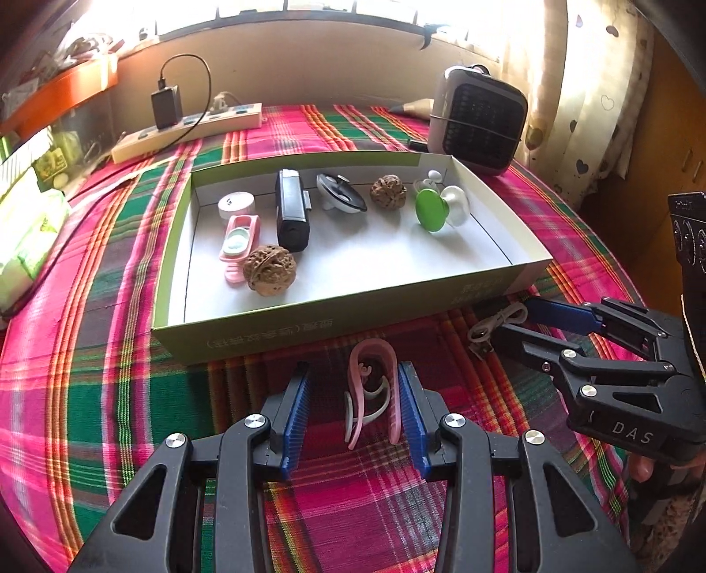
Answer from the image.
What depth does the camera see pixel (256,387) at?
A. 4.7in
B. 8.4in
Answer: A. 4.7in
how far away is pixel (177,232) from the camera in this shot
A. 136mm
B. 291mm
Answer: A. 136mm
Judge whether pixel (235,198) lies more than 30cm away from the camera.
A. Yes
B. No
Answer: B. No
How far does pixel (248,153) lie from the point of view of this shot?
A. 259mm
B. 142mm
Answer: A. 259mm
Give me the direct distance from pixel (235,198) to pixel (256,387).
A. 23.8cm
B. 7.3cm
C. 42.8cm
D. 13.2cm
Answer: D. 13.2cm
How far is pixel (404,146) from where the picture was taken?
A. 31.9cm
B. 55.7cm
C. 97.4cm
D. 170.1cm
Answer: A. 31.9cm
